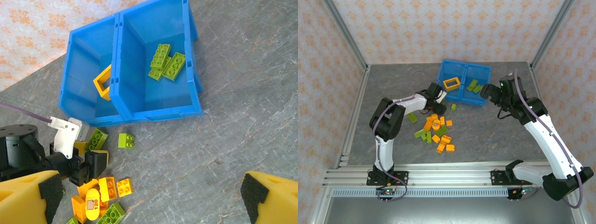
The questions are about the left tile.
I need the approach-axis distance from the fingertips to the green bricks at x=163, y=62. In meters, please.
0.361m
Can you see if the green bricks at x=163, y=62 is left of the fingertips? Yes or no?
No
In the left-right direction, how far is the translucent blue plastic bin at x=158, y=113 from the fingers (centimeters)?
Right by 1.5cm
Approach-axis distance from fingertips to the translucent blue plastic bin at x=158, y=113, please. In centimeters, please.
25.4cm
